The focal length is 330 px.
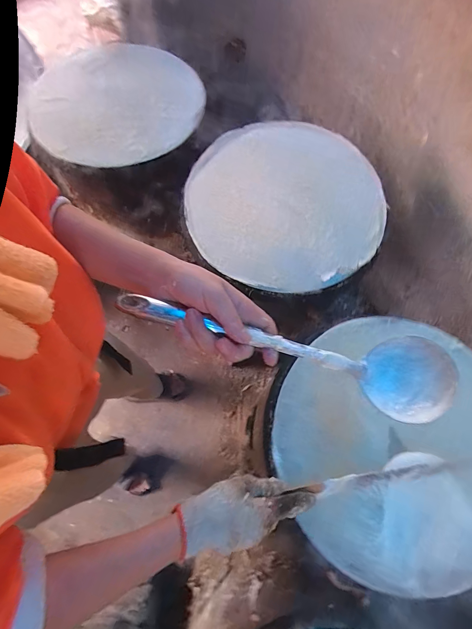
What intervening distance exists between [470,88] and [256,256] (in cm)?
55.6

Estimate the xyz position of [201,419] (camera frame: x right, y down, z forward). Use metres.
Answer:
(-0.135, 0.408, 1.291)

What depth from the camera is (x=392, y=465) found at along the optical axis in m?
0.446

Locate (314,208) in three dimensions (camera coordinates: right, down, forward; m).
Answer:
(0.146, -0.198, 0.616)

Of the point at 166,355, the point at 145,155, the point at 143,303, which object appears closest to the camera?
the point at 143,303

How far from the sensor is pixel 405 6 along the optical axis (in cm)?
77.4

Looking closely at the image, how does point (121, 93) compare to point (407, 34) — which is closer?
point (121, 93)

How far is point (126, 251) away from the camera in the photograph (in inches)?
13.66

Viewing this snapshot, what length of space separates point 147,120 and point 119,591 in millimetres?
791

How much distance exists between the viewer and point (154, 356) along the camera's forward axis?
137.7 centimetres

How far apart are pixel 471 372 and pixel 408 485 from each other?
20.4 centimetres

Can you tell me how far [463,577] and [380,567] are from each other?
110 mm

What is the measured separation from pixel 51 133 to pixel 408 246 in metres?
0.960

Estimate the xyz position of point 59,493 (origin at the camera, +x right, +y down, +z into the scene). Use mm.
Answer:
(-328, 332, 614)

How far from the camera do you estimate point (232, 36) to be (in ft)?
3.668

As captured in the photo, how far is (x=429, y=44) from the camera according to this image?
30.09 inches

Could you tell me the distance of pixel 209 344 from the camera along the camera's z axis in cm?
31.1

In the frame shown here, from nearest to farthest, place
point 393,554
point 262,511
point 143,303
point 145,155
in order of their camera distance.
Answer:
point 143,303 < point 262,511 < point 393,554 < point 145,155

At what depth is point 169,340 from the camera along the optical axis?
141.6 centimetres

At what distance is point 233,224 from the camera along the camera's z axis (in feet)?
1.982

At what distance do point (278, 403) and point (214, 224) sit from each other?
13.29 inches

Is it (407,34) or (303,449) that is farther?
(407,34)

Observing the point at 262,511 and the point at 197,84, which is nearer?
the point at 262,511
